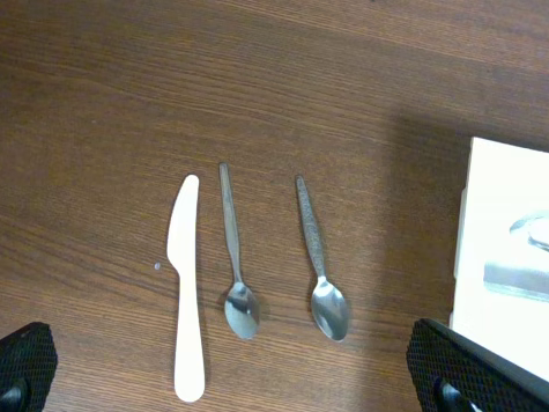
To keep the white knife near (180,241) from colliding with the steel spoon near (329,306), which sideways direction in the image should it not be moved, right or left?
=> right
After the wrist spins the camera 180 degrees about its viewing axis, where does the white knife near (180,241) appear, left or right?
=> right
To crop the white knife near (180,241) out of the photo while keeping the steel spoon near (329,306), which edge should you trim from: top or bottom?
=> top
